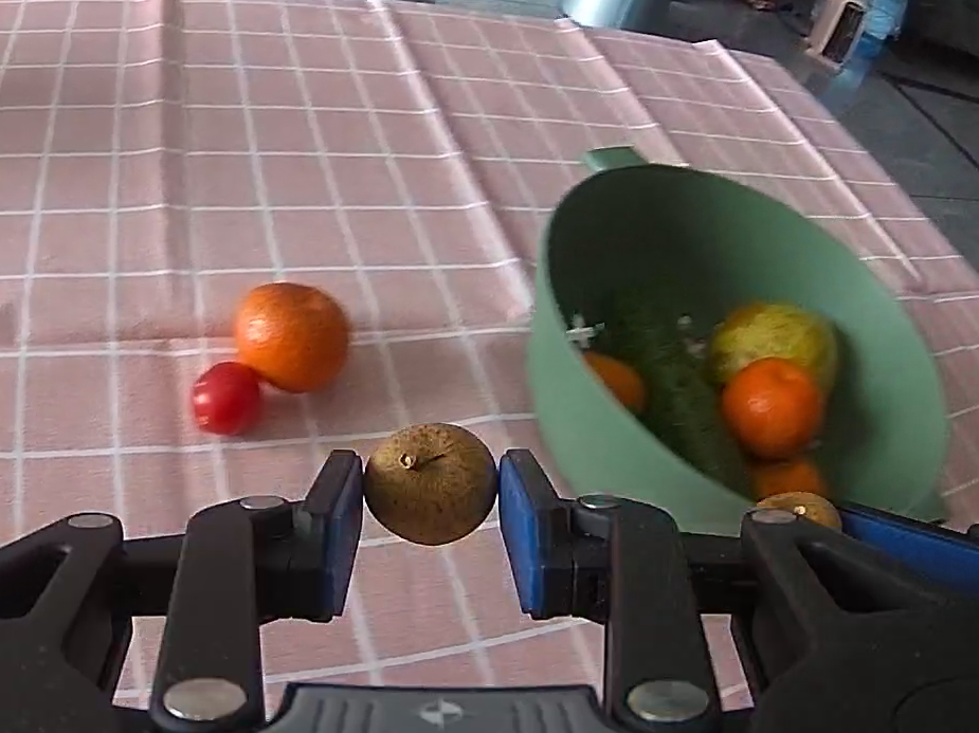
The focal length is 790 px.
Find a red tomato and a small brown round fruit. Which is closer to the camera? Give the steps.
Red tomato: pixel (225, 399), depth ~ 28.2 cm
Small brown round fruit: pixel (425, 475), depth ~ 14.7 cm
Comparison: 14.7 < 28.2
Closer: small brown round fruit
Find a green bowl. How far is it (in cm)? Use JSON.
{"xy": [708, 241], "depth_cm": 38.1}
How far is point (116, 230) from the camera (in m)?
0.353
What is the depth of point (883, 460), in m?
0.308
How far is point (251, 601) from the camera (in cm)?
7.8
